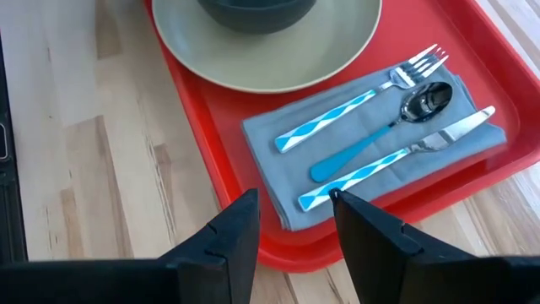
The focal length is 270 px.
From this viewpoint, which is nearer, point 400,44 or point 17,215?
point 17,215

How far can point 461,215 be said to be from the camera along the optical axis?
268 millimetres

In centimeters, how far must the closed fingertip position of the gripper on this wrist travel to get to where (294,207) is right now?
14.7

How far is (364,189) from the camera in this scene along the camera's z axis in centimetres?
25.8

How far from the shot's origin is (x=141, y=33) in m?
0.33

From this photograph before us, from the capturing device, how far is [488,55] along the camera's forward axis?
1.011 feet

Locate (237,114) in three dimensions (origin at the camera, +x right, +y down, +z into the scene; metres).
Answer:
(-0.039, -0.041, 0.293)

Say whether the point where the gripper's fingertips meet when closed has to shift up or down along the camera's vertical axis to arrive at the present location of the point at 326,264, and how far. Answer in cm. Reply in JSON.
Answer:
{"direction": "down", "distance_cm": 7.7}

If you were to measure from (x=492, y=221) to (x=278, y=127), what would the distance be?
23.0cm

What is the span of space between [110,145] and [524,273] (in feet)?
1.06

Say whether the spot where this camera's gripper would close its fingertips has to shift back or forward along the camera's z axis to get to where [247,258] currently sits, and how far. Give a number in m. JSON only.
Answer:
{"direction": "back", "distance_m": 0.028}

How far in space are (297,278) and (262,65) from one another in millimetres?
220

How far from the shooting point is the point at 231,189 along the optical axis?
25.7 cm

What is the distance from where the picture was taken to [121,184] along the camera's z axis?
27.5 cm

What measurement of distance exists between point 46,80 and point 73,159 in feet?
0.34

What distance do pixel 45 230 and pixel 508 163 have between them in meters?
0.45

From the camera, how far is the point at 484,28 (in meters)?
0.31

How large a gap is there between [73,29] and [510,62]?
501mm

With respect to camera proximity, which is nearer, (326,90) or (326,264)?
(326,264)

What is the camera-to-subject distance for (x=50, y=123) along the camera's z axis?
0.962 ft

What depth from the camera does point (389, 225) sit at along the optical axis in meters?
0.07

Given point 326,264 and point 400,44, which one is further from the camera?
point 400,44

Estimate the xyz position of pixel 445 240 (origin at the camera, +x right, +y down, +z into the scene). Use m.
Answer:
(0.165, 0.084, 0.262)

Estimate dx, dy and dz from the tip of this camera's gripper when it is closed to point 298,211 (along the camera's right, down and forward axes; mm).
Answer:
(12, 35, 142)

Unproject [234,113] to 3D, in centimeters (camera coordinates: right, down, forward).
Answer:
(-4.2, -4.2, 29.4)
